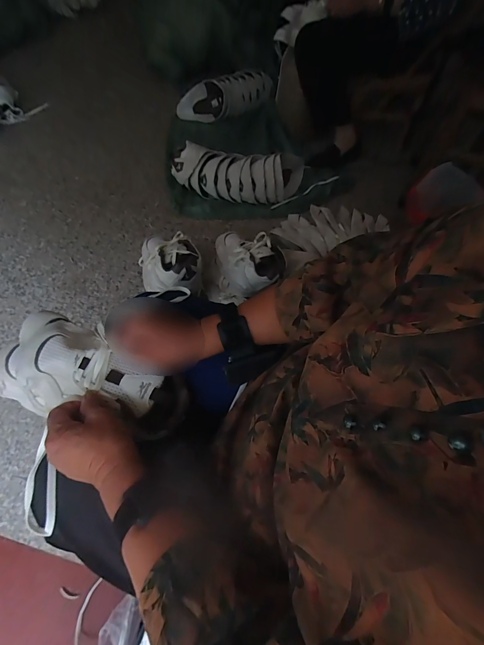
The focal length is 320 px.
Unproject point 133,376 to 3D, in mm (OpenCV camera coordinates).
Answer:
(-138, 69, 411)

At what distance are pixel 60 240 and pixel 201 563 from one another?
113.2cm

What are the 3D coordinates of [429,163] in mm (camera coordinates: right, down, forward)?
(695, -590, 1200)

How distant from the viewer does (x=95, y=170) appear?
1.283 m

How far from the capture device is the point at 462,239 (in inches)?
7.90

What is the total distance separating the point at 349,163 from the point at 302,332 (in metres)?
1.233

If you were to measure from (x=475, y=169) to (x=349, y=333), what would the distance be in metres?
1.263

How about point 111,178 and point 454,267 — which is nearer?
point 454,267

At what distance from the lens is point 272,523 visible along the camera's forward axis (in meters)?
0.279

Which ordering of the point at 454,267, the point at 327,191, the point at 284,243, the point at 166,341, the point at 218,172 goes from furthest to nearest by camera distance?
the point at 327,191 > the point at 218,172 > the point at 284,243 > the point at 166,341 > the point at 454,267

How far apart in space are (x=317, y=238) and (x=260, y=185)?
322mm

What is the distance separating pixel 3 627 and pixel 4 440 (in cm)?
36.5

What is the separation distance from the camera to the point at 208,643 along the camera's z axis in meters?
0.210

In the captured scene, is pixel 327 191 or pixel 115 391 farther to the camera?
pixel 327 191

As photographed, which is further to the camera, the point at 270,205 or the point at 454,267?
the point at 270,205

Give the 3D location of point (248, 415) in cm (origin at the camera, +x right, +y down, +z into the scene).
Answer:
(0.8, 11.0, 38.1)

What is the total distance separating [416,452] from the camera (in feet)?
0.642

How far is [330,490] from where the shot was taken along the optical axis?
0.221 m

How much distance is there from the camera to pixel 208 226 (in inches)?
44.86

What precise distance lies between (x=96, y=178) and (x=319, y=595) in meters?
1.425

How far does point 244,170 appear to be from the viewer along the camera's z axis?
1.105 m

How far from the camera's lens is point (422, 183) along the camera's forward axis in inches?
41.19

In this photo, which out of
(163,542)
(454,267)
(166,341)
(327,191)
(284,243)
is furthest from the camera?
(327,191)
